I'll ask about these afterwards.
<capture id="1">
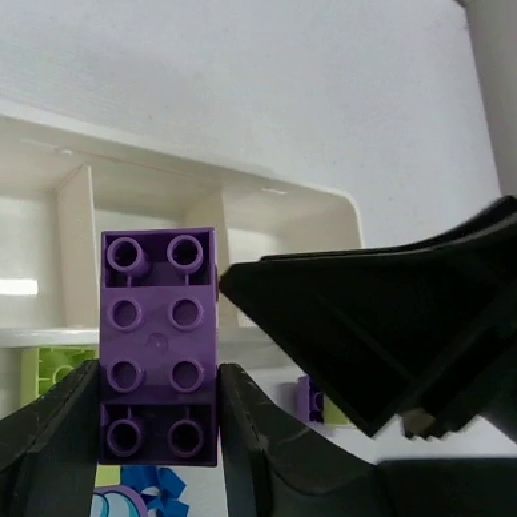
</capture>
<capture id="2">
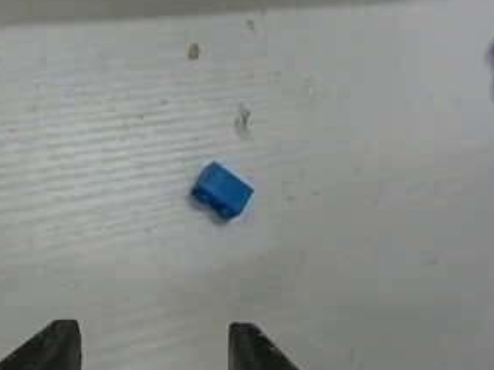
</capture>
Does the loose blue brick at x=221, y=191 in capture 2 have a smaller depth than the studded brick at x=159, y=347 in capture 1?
No
